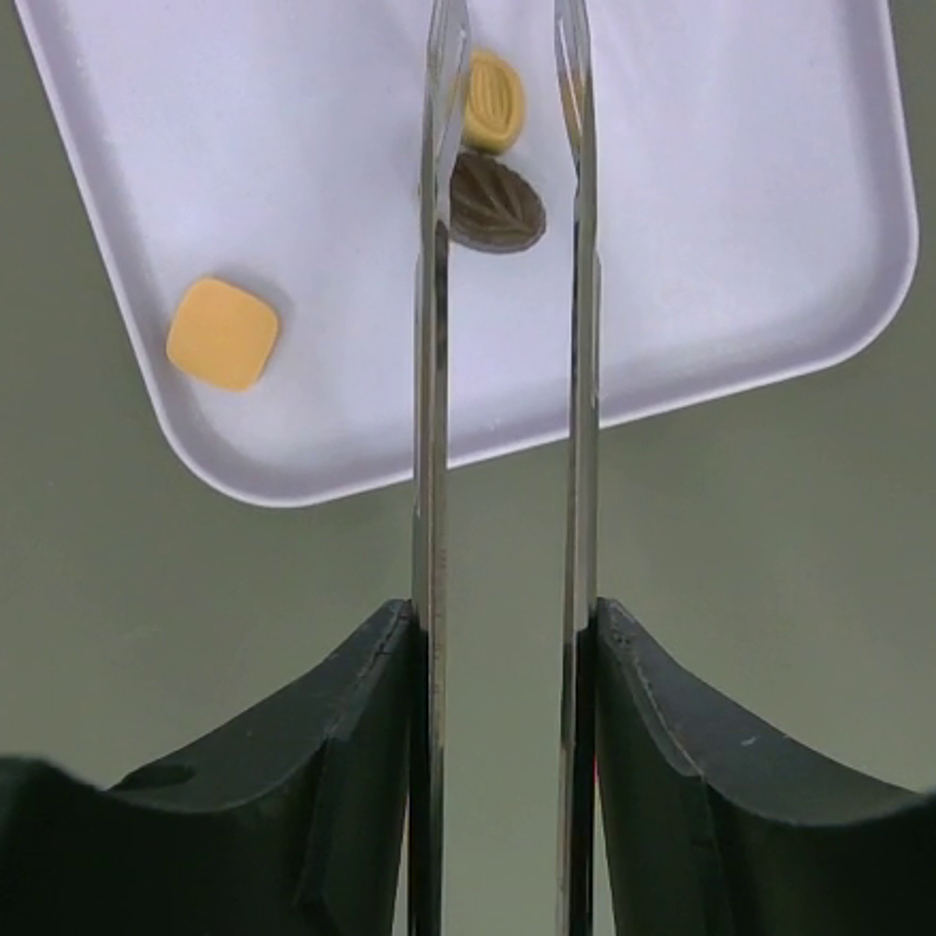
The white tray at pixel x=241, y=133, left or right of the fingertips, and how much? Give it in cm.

Left 7.2 centimetres

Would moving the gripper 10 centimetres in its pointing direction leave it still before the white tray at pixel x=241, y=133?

Yes

